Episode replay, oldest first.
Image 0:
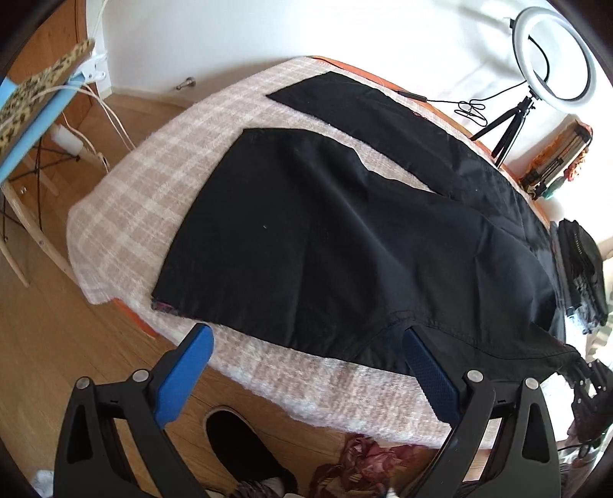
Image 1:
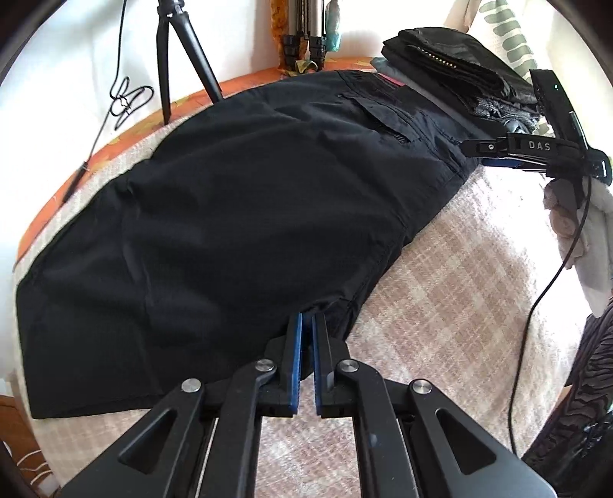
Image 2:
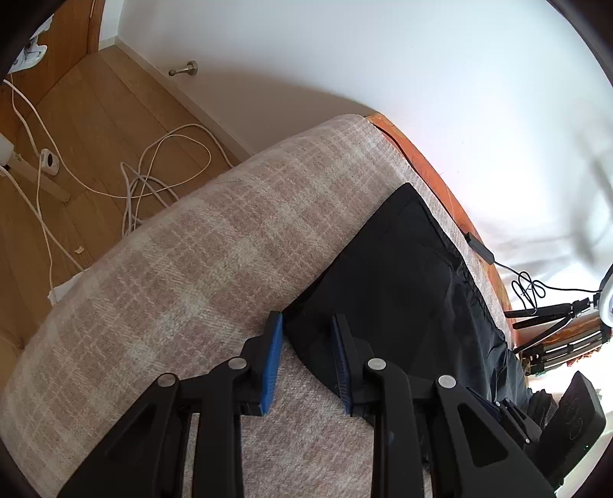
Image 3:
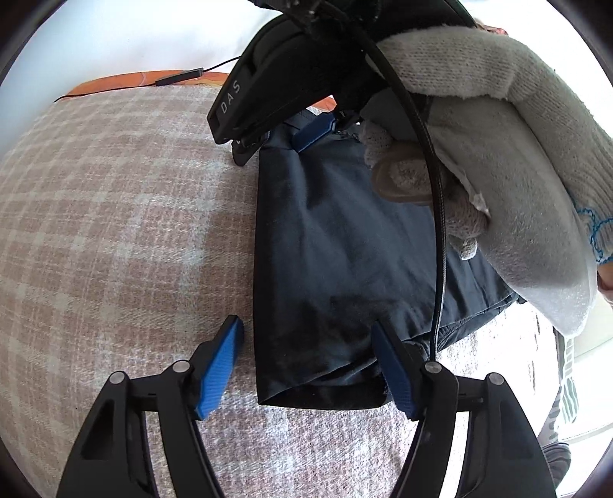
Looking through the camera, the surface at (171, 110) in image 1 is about 268 millimeters away.
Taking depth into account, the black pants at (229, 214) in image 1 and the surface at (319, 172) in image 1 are 77 millimeters apart.
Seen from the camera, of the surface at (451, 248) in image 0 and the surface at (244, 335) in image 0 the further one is the surface at (451, 248) in image 0.
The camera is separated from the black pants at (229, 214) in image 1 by 164 millimeters.
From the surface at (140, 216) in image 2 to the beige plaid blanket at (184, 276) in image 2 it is 446 millimeters.
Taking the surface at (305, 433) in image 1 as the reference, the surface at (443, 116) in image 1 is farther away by 102 millimeters.
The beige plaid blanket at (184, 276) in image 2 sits 108 millimeters from the camera.
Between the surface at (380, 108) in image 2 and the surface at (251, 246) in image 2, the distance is 353 millimeters.
